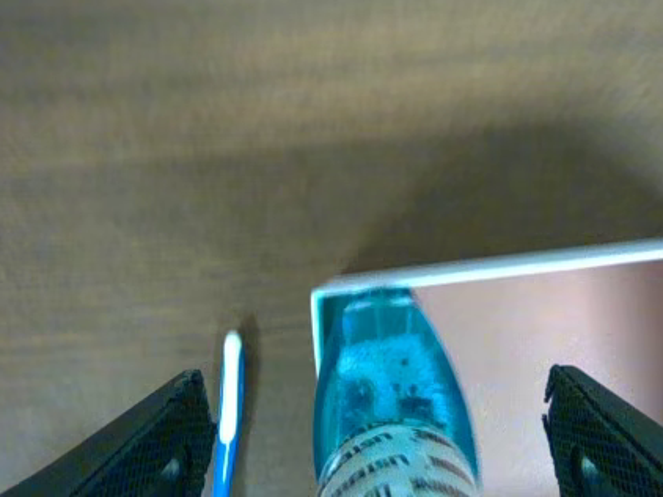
wrist camera vertical offset from the gripper's centerline to the blue-and-white toothbrush at (x=230, y=404)
Shift 11.3 cm down to line up.
In order to align with the blue-and-white toothbrush at (x=230, y=404), should the arm translate left or right?
Should be left.
Tell me the along-axis distance from the gripper's tips to the blue-and-white toothbrush at (x=230, y=404).
10.5 cm forward.
